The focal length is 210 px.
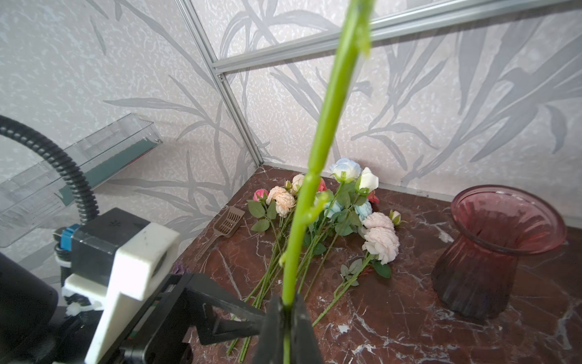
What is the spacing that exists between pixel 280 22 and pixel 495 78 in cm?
45.9

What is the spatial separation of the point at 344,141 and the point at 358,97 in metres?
0.139

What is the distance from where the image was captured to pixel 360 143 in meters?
0.626

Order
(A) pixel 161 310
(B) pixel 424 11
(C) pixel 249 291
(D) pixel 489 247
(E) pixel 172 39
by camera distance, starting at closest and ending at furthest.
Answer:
(A) pixel 161 310 < (D) pixel 489 247 < (B) pixel 424 11 < (C) pixel 249 291 < (E) pixel 172 39

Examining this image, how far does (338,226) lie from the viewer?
527 mm

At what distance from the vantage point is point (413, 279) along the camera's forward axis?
44.0 cm

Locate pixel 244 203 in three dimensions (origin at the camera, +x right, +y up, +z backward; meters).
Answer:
(-0.175, -0.077, -0.773)

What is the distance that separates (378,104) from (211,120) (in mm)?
566

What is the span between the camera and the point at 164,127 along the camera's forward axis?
0.648 meters

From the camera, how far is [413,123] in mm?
510

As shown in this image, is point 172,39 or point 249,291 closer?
point 249,291

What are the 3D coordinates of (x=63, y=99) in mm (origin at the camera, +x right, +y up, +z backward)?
(-533, 180, -469)

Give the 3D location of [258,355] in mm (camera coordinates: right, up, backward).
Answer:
(-10, -48, -61)

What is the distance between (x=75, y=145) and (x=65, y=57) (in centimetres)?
18.7

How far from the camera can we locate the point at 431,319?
1.268 feet

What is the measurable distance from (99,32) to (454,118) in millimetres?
846

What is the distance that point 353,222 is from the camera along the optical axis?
0.513 meters

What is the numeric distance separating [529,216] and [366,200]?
0.285 m

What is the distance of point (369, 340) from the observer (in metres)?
0.390

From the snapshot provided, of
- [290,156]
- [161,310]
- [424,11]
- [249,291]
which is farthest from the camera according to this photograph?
[290,156]

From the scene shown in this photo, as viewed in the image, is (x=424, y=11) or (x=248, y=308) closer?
(x=248, y=308)

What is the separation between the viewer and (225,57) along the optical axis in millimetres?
686

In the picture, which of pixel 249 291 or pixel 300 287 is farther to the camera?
pixel 249 291
